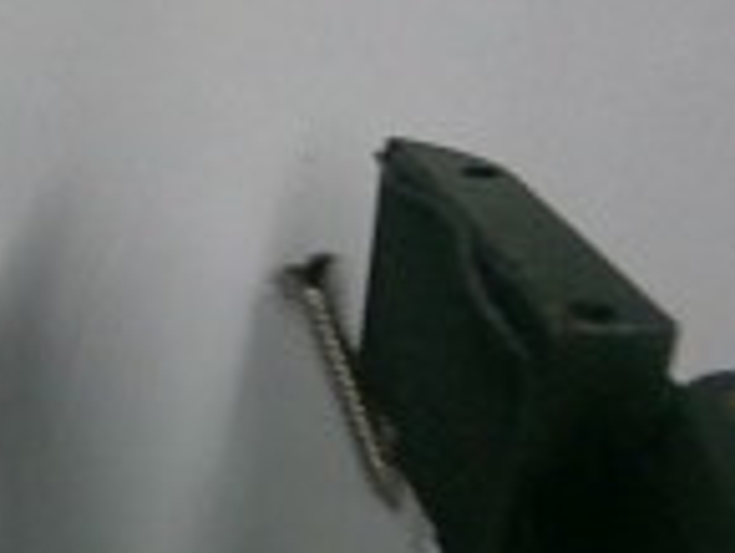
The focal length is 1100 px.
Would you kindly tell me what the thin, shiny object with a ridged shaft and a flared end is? It is a metal screw with a flared head.
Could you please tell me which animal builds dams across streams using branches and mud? Beavers build dams across streams using branches and mud.
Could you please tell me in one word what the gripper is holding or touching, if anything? Screw
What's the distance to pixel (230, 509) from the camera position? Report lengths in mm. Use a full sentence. In this image, the depth of pixel (230, 509) is roughly 102 mm.
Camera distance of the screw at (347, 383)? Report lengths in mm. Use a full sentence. The depth of the screw at (347, 383) is 110 mm.
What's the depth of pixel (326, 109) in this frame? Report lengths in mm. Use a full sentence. The distance between the camera and pixel (326, 109) comes out to 123 mm.
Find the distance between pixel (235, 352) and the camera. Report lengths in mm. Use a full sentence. Seen from the camera, pixel (235, 352) lies at a depth of 109 mm.
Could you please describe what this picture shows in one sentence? A blurry close-up shows a metal screw beside a dark, angular gripper part with two holes in it, against a plain pale background.
